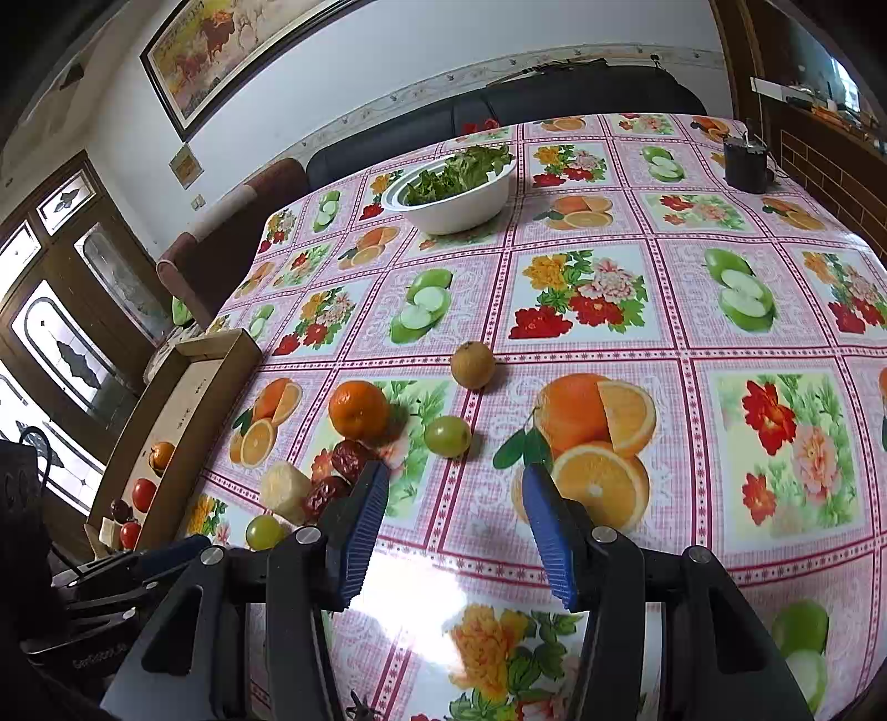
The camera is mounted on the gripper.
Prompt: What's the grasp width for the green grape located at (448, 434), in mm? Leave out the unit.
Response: 24

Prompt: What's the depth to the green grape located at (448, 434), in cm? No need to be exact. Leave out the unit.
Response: 17

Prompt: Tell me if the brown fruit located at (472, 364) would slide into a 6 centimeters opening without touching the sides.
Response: Yes.

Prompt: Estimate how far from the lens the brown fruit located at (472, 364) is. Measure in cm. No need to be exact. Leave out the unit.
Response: 19

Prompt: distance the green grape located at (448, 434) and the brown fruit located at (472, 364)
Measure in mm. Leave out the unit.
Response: 43

